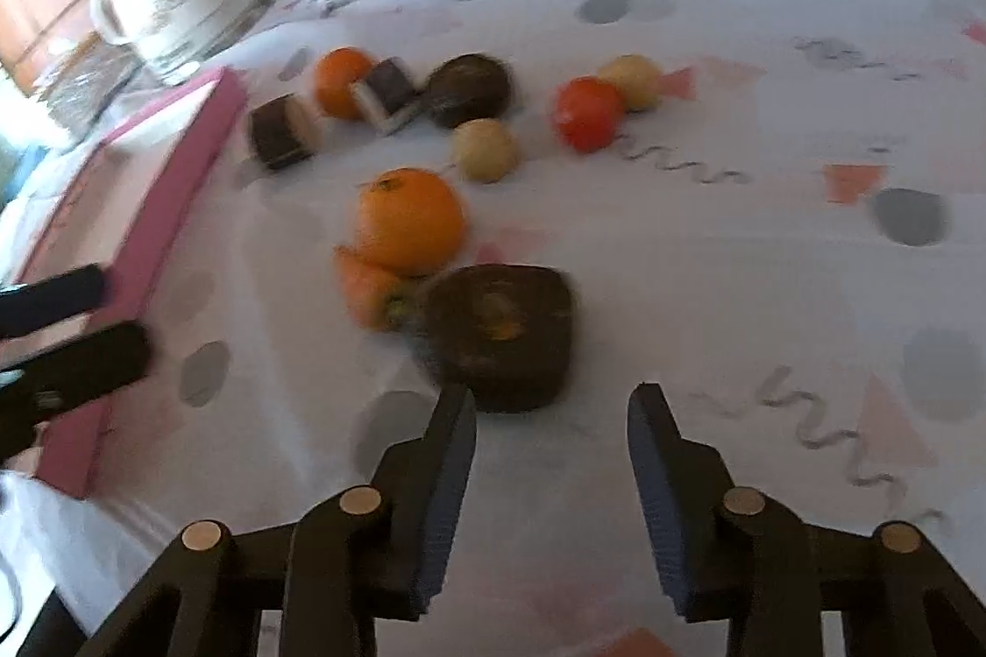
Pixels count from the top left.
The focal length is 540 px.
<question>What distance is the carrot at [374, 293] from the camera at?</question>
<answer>17.0 cm</answer>
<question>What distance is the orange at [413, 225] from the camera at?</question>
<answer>17.8 cm</answer>
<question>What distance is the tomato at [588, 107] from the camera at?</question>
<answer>20.2 cm</answer>
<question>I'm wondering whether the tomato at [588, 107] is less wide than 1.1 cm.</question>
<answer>No</answer>
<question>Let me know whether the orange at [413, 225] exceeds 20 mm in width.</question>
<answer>Yes</answer>
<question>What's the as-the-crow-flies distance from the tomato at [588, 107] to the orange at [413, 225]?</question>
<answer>8.1 cm</answer>
